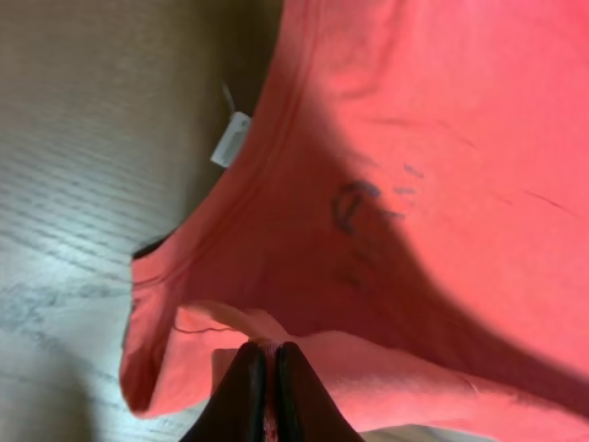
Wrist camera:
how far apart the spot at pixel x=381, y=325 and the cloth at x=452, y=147 Roughly 14 centimetres
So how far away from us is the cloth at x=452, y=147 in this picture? Roughly 28 centimetres
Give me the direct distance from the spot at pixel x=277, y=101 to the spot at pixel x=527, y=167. Roughly 20 centimetres
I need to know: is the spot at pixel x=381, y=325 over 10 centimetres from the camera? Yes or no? Yes
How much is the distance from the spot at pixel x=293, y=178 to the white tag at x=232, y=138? Roughly 5 centimetres
